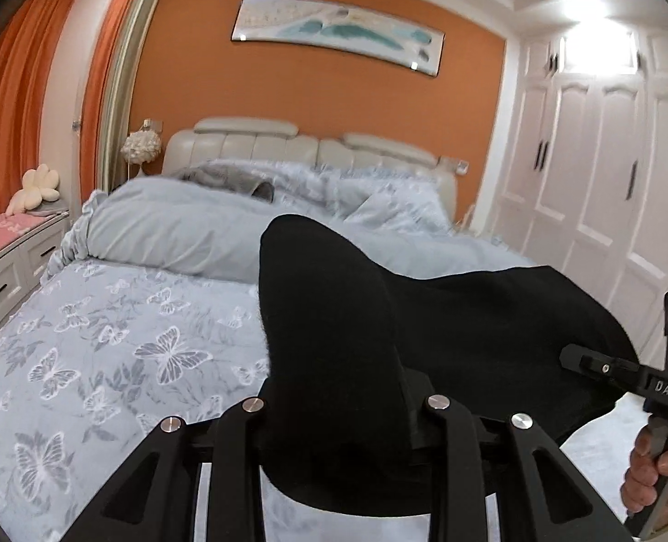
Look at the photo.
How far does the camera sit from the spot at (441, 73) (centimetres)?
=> 159.3 centimetres
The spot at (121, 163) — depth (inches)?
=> 56.4 inches
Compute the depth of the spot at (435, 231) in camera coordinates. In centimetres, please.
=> 125.7 centimetres
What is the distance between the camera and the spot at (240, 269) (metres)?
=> 0.738 metres
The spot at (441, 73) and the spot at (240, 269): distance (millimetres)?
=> 1977 millimetres
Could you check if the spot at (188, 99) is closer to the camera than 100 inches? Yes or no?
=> yes
